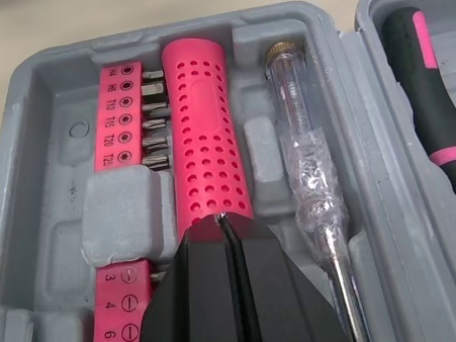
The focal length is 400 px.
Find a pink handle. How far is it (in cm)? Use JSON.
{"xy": [208, 172], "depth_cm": 11.8}
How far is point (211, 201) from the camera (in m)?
0.11
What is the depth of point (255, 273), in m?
0.07
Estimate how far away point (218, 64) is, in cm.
14.0
